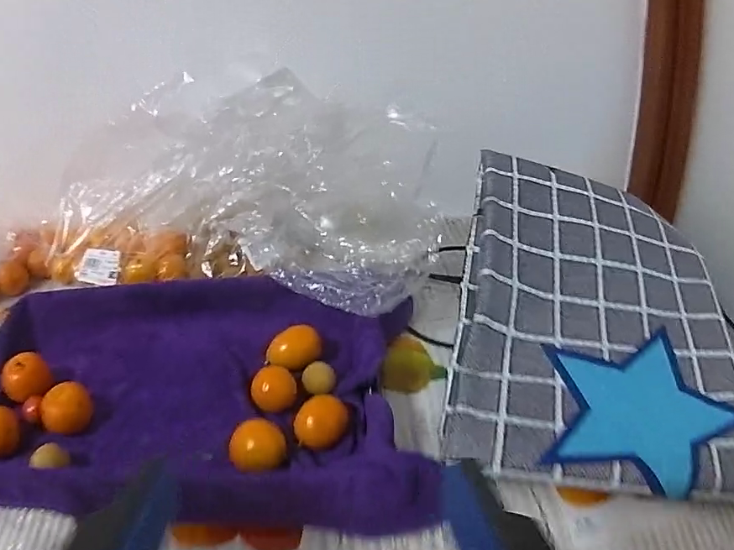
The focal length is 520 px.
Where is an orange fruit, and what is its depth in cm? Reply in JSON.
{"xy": [321, 422], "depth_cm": 32.3}
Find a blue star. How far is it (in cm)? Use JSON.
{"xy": [637, 411], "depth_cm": 30.3}
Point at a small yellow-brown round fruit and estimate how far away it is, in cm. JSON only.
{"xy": [321, 377], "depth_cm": 36.0}
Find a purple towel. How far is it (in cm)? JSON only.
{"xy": [166, 358], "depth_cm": 41.8}
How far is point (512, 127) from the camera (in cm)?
53.6
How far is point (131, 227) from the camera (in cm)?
51.9
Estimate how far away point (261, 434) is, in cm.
31.2
